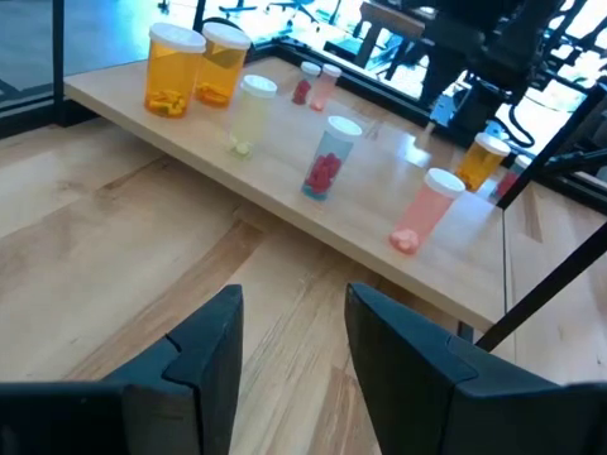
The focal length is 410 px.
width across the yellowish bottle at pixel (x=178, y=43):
3.8 centimeters.
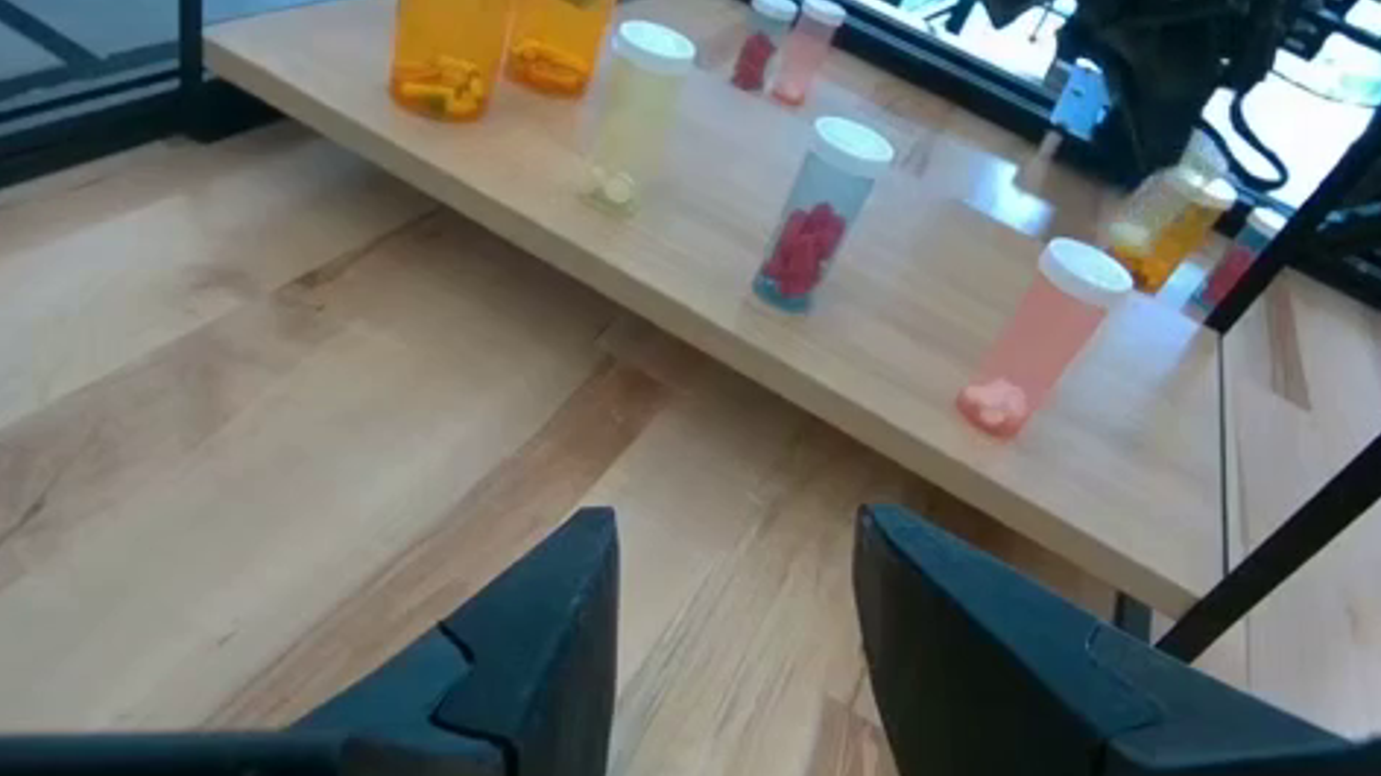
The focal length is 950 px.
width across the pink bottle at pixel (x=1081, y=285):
2.2 centimeters.
